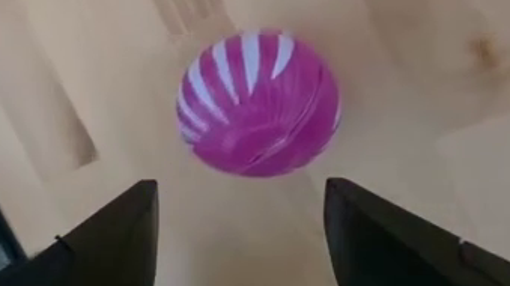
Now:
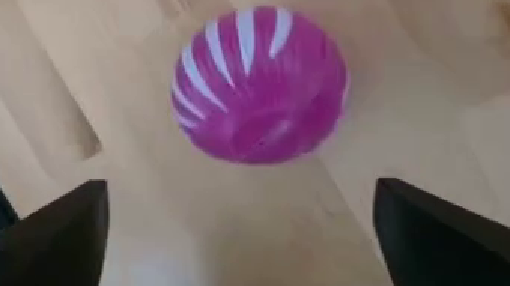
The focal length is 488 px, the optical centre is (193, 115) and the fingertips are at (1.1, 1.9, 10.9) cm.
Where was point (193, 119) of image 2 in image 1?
[197, 132]
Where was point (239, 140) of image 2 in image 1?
[239, 153]
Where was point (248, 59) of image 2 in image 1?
[252, 79]
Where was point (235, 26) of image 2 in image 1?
[240, 48]
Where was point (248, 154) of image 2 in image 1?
[246, 167]
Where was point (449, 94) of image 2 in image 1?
[429, 120]
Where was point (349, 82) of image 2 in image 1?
[341, 105]
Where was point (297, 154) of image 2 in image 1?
[290, 169]
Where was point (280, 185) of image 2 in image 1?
[269, 198]
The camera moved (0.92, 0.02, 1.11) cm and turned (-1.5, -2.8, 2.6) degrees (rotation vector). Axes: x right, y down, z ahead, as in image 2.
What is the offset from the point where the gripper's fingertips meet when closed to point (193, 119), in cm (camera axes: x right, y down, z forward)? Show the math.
In image 1: (197, 132)
Lens distortion: small
Without the rotation = (197, 132) rotated by (1.5, 2.8, -2.6) degrees = (221, 118)
Shift in x = 221 - 193 = 28 px
Pixels from centre = 221 - 193 = 28 px
Depth = (focal length * move right - pixels from centre * move ahead) / shift = (488 * 0.92 - 28 * 1.11) / 28 = (448.96 - 31.08) / 28 = 417.88 / 28 = 14.9 cm
Right of the camera = (x - centre x) * depth / focal length = (193 - 193) * 14.9 / 488 = 0.0 cm
Down from the camera = (y - centre y) * depth / focal length = (119 - 115) * 14.9 / 488 = 0.1 cm
From the fingertips = (right, down, depth) - fingertips = (0.0, 0.1, 14.9) - (1.1, 1.9, 10.9) = (-1.1, -1.8, 4.0) cm
Would the fingertips close on that exact spot? no
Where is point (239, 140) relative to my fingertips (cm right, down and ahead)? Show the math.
In image 1: (239, 153)
Lens distortion: small
Without the rotation = (239, 153) rotated by (1.5, 2.8, -2.6) degrees = (264, 138)
Shift in x = 264 - 239 = 25 px
Pixels from centre = 264 - 193 = 71 px
Depth = (focal length * move right - pixels from centre * move ahead) / shift = (488 * 0.92 - 71 * 1.11) / 25 = (448.96 - 78.81) / 25 = 370.15 / 25 = 14.8 cm
Right of the camera = (x - centre x) * depth / focal length = (239 - 193) * 14.8 / 488 = 1.4 cm
Down from the camera = (y - centre y) * depth / focal length = (140 - 115) * 14.8 / 488 = 0.8 cm
From the fingertips = (right, down, depth) - fingertips = (1.4, 0.8, 14.8) - (1.1, 1.9, 10.9) = (0.3, -1.1, 3.9) cm
Would the fingertips close on that exact spot? no
